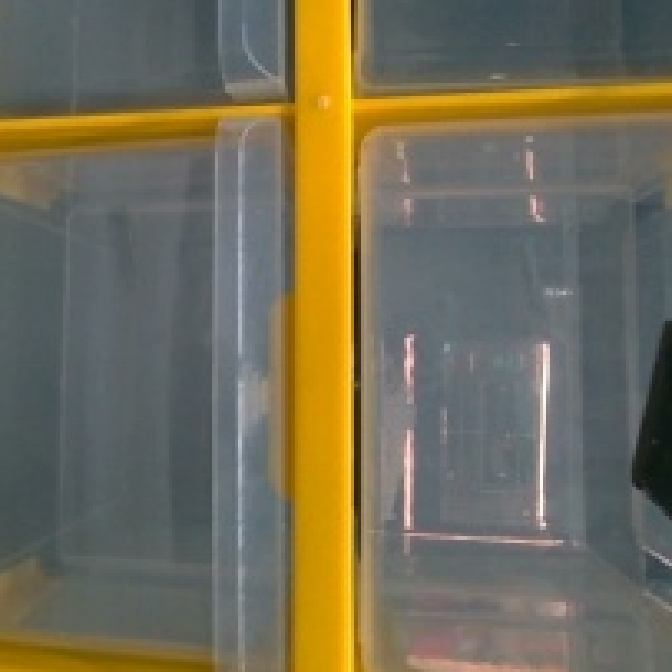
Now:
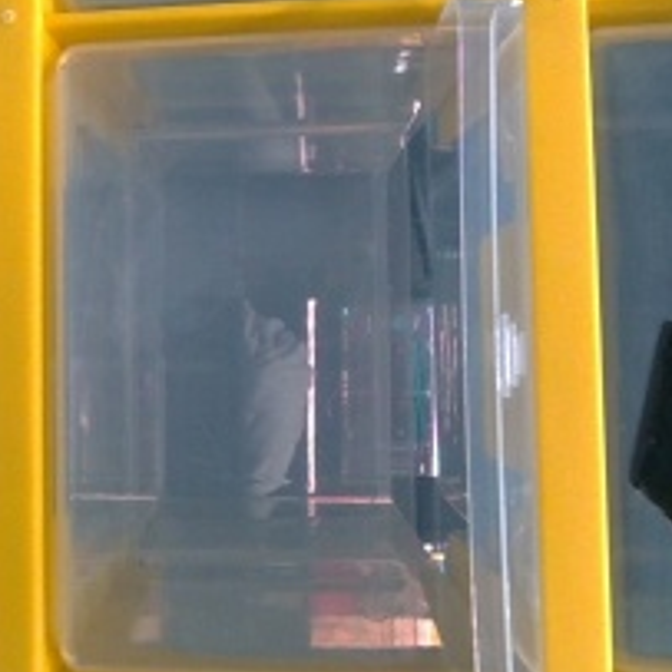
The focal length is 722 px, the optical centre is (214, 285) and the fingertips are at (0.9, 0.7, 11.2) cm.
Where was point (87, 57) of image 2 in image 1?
[390, 136]
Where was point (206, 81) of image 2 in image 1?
[491, 156]
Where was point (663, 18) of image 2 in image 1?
out of view
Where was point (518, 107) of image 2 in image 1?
out of view
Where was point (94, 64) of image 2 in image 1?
[395, 142]
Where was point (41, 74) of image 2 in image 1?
[351, 151]
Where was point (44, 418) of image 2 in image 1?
[354, 457]
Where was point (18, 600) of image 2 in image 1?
[333, 624]
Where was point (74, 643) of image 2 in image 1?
[378, 666]
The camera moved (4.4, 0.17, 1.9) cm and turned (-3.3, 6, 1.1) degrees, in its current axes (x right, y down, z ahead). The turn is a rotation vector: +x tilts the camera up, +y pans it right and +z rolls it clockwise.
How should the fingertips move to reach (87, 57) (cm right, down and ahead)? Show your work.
In image 1: (390, 136)
Lens distortion: small
With the camera's turn undone = (390, 136) rotated by (3.3, -6, -1.1) degrees = (310, 93)
Shift in x = 310 - 87 = 223 px
Pixels from centre = 310 - 214 = 96 px
Depth = (focal length * move right - pixels from centre * move ahead) / shift = (722 * 4.4 - 96 * 1.9) / 223 = (3176.8 - 182.4) / 223 = 2994.4 / 223 = 13.4 cm
Right of the camera = (x - centre x) * depth / focal length = (87 - 214) * 13.4 / 722 = -2.4 cm
Down from the camera = (y - centre y) * depth / focal length = (57 - 285) * 13.4 / 722 = -4.2 cm
Offset = (right, down, depth) - fingertips = (-2.4, -4.2, 13.4) - (0.9, 0.7, 11.2) = (-3.3, -4.9, 2.2) cm
Is that point where the fingertips would close? no
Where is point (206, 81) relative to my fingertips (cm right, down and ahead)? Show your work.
In image 1: (491, 156)
Lens distortion: small
With the camera's turn undone = (491, 156) rotated by (3.3, -6, -1.1) degrees = (407, 113)
Shift in x = 407 - 206 = 201 px
Pixels from centre = 407 - 214 = 193 px
Depth = (focal length * move right - pixels from centre * move ahead) / shift = (722 * 4.4 - 193 * 1.9) / 201 = (3176.8 - 366.7) / 201 = 2810.1 / 201 = 14.0 cm
Right of the camera = (x - centre x) * depth / focal length = (206 - 214) * 14.0 / 722 = -0.2 cm
Down from the camera = (y - centre y) * depth / focal length = (81 - 285) * 14.0 / 722 = -4.0 cm
Offset = (right, down, depth) - fingertips = (-0.2, -4.0, 14.0) - (0.9, 0.7, 11.2) = (-1.1, -4.7, 2.8) cm
Is that point where the fingertips would close? no
